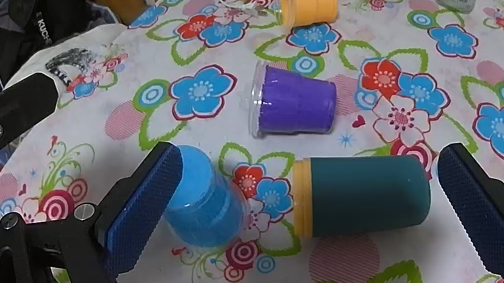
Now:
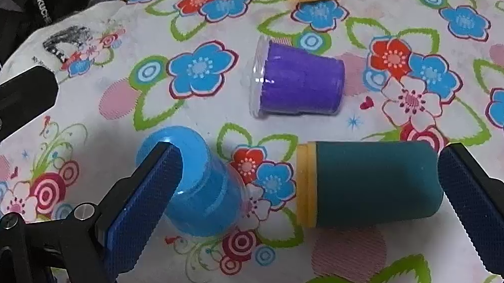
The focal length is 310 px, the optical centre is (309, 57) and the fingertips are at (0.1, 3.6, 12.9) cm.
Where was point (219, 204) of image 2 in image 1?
[222, 217]
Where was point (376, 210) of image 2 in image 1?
[369, 220]
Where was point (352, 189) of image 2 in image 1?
[344, 201]
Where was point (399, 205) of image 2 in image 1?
[390, 215]
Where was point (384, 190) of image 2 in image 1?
[374, 201]
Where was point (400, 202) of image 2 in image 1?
[391, 212]
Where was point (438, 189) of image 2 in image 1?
[426, 199]
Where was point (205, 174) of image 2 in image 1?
[209, 189]
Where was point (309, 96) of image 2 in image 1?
[304, 116]
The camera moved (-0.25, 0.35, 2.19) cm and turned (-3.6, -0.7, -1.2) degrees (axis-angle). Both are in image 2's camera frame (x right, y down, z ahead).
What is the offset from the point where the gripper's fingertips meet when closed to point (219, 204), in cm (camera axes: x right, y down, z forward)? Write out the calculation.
Match in image 1: (222, 217)
Lens distortion: too large to triangulate
Depth by eye: about 18.8 cm
Right of the camera: about -6.2 cm
Down from the camera: about 10.1 cm
Offset = (right, down, depth) - fingertips = (-6.2, 10.1, 18.8) - (0.1, 3.6, 12.9) = (-6.3, 6.5, 5.9) cm
Between the fingers? no
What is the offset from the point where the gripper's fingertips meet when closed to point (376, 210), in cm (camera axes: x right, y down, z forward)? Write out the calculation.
Match in image 1: (369, 220)
Lens distortion: too large to triangulate
Depth by eye: about 19.1 cm
Right of the camera: about 4.6 cm
Down from the camera: about 10.6 cm
Offset = (right, down, depth) - fingertips = (4.6, 10.6, 19.1) - (0.1, 3.6, 12.9) = (4.5, 7.0, 6.2) cm
Between the fingers? no
